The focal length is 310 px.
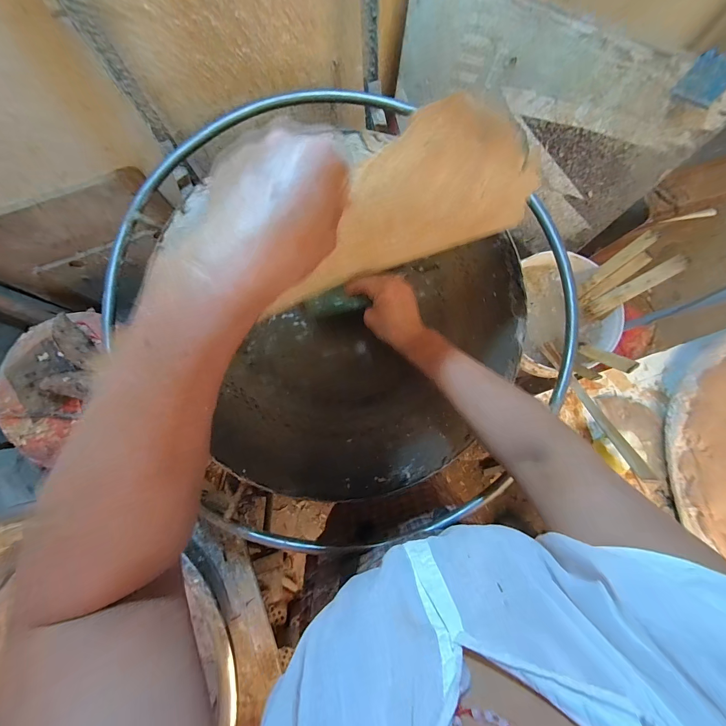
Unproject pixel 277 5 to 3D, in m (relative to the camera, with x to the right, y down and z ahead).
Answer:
(-0.149, -0.625, 0.546)

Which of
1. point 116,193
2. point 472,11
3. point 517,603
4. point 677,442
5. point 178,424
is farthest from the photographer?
point 116,193

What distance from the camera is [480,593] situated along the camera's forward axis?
0.839 feet

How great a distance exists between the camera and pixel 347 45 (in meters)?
0.644

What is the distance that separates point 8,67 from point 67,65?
0.268 feet

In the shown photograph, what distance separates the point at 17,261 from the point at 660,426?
1.587 metres

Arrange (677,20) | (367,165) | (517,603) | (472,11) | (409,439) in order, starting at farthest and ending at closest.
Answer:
(677,20) > (472,11) > (409,439) > (517,603) > (367,165)

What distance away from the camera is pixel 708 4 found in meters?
0.838

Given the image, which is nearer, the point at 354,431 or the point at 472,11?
the point at 354,431

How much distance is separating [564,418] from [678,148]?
1.850ft

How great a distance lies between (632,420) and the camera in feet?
2.209

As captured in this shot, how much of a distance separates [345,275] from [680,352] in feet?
2.555

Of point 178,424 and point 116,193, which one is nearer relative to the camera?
point 178,424

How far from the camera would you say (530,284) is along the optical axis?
0.782 metres

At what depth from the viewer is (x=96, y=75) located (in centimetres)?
58.1

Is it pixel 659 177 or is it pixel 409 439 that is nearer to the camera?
pixel 409 439

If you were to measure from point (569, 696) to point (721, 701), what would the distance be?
0.216 feet

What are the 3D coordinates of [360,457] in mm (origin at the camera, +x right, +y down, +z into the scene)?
(-4, 151, 497)

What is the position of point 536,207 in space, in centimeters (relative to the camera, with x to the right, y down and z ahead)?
(31.7, -28.5, 57.1)

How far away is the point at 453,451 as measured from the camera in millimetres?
493

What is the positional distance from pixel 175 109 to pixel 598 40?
0.787 m

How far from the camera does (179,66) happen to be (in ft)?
1.883

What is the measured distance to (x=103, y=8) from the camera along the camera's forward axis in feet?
1.578
